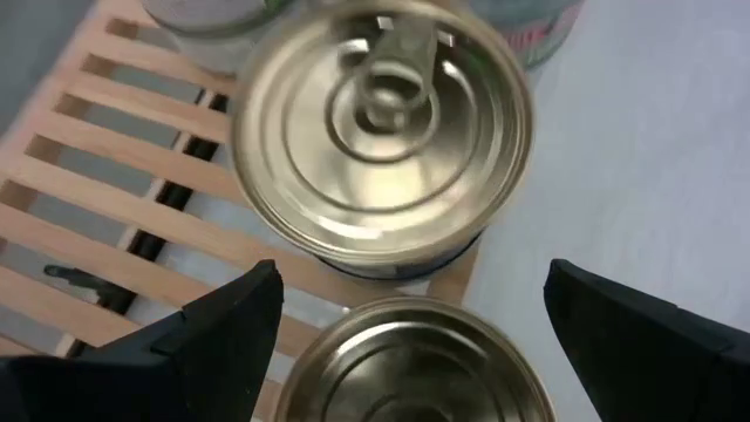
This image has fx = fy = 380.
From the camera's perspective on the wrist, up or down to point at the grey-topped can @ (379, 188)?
up

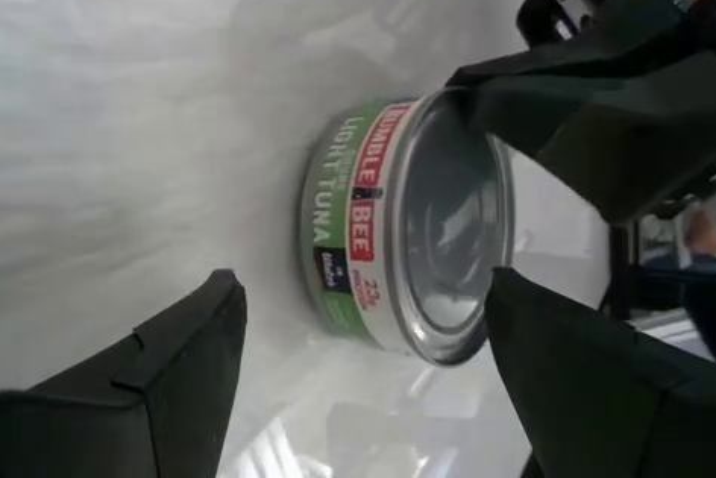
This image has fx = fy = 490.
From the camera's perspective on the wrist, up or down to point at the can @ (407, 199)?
up

